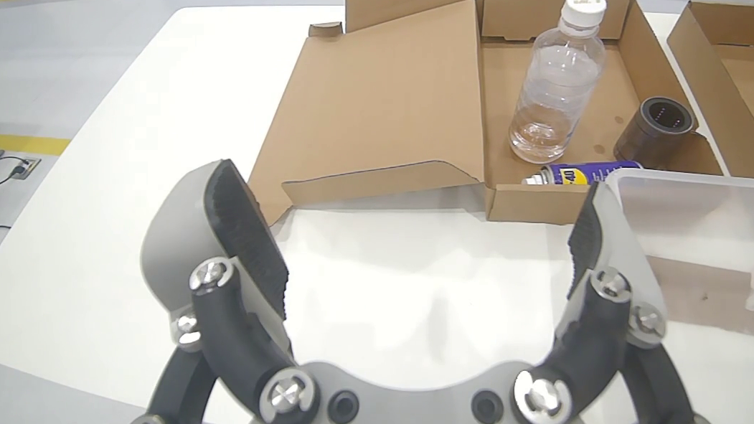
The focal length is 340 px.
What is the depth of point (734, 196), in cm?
26.9
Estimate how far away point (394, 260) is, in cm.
34.0
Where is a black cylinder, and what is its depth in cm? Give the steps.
Position in the image: (662, 122)
Opposite edges: (631, 119), (676, 149)
Size in pixels = √((676 − 631)² + (149 − 119)²) = 54 px
True size ≈ 5.2 cm
Distance from the camera = focal length × true size ÷ size in pixels = 340 × 5.2 ÷ 54 = 32.7 cm
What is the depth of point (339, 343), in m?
0.300
